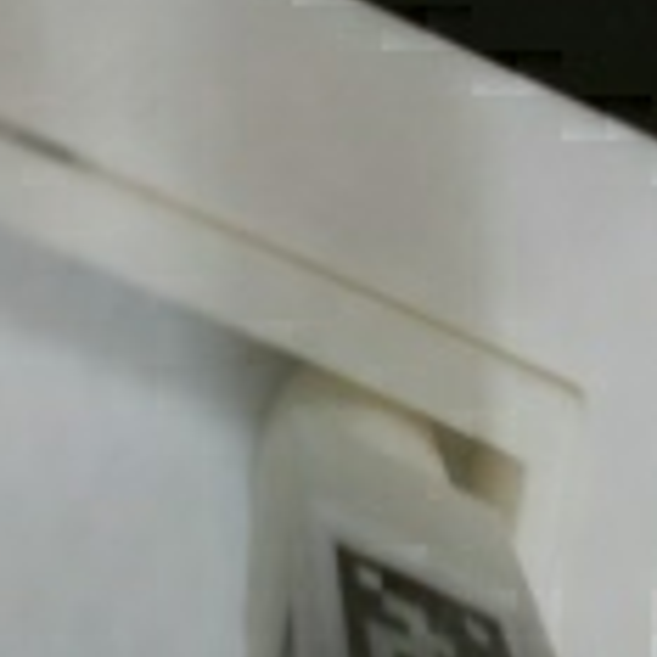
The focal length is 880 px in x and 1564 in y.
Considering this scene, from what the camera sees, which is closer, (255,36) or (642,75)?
(255,36)

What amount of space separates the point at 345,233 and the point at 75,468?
57mm

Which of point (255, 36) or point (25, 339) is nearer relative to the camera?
point (255, 36)

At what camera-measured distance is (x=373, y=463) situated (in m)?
0.121

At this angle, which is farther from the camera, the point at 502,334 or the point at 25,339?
the point at 25,339

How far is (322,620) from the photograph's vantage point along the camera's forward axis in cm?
8.6

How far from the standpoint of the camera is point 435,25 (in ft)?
0.467

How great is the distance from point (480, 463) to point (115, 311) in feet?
0.198

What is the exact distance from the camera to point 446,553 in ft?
0.353

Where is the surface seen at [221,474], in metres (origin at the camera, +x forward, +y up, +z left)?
(0.149, -0.014, 0.018)

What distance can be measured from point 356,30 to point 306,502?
1.38 inches

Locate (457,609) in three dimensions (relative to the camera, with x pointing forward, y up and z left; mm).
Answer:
(99, -18, -15)

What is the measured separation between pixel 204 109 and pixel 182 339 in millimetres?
36

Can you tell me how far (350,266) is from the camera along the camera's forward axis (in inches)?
4.67

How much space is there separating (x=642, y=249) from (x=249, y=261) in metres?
0.053

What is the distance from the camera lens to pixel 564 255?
120 mm

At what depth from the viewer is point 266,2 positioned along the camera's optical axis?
0.113 meters

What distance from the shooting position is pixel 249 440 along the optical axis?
14.9cm

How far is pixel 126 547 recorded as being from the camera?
0.150 meters

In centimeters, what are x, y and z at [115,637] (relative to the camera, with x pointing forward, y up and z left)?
(15.2, -3.0, 3.7)

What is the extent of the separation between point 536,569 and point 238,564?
52mm
